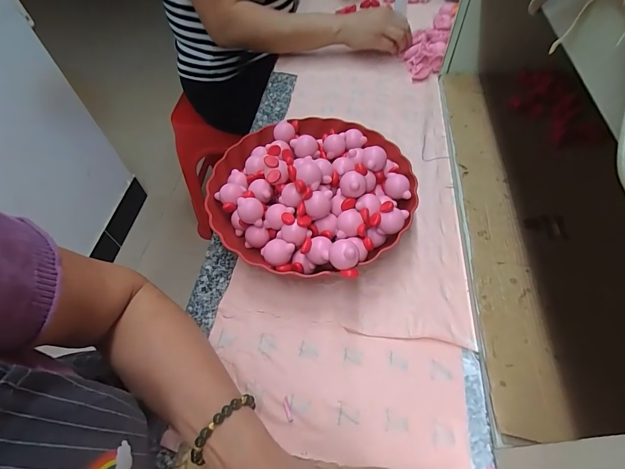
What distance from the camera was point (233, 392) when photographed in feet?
0.921

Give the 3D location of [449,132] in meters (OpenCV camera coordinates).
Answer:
(0.210, -0.155, 0.511)

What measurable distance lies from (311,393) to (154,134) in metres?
1.167

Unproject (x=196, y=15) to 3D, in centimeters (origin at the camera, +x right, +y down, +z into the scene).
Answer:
(-24.3, -45.9, 70.1)

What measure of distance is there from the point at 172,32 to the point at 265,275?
71.0 centimetres

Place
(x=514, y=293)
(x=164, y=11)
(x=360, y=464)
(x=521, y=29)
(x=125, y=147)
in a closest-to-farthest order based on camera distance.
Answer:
(x=360, y=464) → (x=514, y=293) → (x=521, y=29) → (x=164, y=11) → (x=125, y=147)

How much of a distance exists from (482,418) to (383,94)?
501 mm

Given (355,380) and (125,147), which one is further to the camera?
(125,147)

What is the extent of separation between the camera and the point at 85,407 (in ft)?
0.674

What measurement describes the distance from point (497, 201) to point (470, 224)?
54 mm

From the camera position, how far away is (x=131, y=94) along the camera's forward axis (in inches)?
46.14

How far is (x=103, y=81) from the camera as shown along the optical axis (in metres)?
1.268

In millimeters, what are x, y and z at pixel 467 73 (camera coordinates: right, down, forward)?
(274, -284, 590)

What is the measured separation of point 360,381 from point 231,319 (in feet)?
0.480

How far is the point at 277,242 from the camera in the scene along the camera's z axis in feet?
1.162

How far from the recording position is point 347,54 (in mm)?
654

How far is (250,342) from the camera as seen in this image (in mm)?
343

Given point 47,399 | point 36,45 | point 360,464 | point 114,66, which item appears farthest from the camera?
point 114,66

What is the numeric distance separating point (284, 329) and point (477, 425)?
0.196 metres

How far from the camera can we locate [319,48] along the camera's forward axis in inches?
26.65

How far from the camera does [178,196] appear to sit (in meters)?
1.339

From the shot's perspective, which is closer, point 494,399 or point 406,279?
point 494,399

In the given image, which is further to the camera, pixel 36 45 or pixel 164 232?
pixel 164 232
